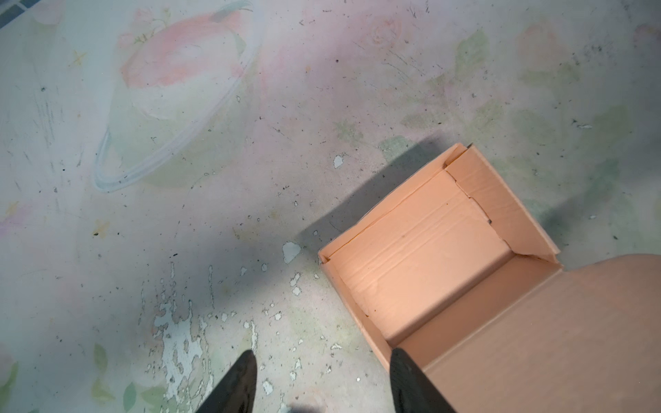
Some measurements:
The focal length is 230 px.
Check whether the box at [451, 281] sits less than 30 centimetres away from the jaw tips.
Yes.

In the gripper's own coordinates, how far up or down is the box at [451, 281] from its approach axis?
5.4 centimetres down.

